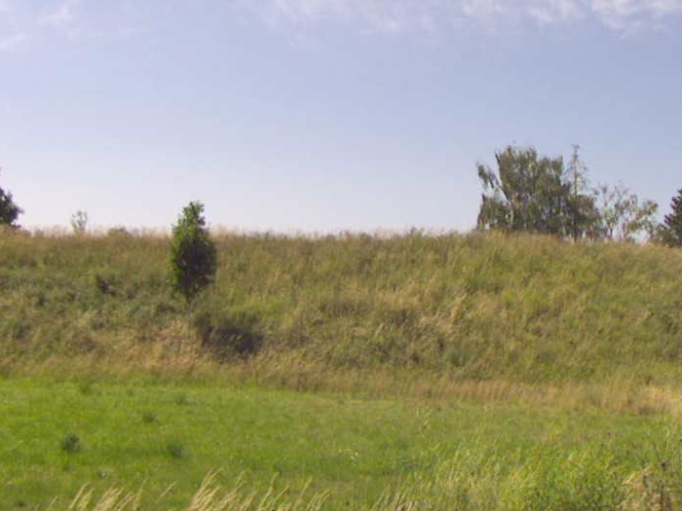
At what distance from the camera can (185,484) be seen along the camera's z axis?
649 inches

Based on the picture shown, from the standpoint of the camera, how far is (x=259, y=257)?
150 ft

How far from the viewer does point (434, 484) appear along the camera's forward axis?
57.4ft

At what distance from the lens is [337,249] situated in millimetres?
45934

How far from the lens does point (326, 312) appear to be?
4172cm

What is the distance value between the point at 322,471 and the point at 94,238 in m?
31.1

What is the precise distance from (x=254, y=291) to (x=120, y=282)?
6.05m

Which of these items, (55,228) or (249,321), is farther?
(55,228)

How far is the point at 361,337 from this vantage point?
40.3 m

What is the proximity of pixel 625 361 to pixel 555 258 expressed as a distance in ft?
26.9

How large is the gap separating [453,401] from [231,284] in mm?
13673

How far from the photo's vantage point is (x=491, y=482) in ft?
56.9

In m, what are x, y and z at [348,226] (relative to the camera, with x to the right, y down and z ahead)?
(0.40, -1.36, 48.22)

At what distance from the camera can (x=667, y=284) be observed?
1926 inches

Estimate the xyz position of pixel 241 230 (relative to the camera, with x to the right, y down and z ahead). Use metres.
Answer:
(-4.82, -1.15, 47.34)

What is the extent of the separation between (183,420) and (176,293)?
18.0m

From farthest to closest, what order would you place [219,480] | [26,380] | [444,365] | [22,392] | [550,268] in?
[550,268] → [444,365] → [26,380] → [22,392] → [219,480]

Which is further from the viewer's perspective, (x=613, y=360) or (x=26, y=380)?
(x=613, y=360)

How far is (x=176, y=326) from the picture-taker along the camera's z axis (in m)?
40.4

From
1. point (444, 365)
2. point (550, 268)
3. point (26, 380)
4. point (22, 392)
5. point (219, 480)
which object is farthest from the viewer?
point (550, 268)

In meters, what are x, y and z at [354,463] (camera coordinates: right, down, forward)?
(0.27, 4.02, 19.13)

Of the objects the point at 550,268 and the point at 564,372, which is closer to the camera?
the point at 564,372

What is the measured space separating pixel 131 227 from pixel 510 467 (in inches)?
1241
